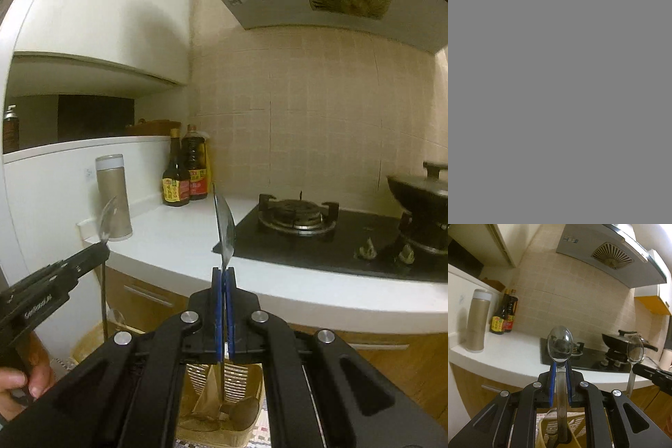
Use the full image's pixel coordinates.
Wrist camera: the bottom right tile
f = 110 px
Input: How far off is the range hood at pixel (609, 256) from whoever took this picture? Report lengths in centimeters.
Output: Approximately 58.8 centimeters
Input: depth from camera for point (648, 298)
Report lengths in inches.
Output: Approximately 31.3 inches
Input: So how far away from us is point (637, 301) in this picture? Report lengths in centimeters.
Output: Approximately 97.6 centimeters
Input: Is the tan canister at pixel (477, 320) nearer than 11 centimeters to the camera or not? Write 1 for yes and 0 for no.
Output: 0
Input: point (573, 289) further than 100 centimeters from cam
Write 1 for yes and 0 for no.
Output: 0
